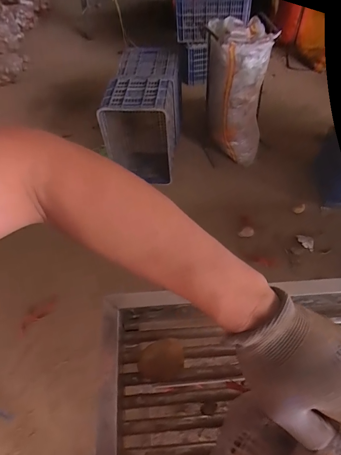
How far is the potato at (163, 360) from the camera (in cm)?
45.8
